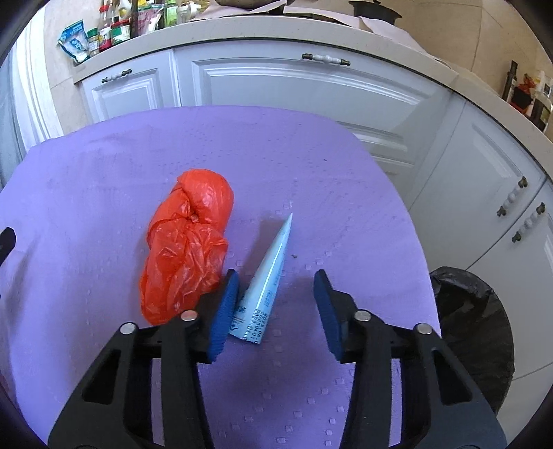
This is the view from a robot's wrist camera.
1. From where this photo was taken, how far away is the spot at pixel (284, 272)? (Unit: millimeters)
128 mm
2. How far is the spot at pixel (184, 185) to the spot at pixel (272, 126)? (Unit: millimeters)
176 mm
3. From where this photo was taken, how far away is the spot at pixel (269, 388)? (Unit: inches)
3.3 in
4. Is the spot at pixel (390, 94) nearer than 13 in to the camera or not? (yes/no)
no
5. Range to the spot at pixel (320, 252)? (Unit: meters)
0.138 m
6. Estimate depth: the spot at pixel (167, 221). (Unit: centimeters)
9.8 cm
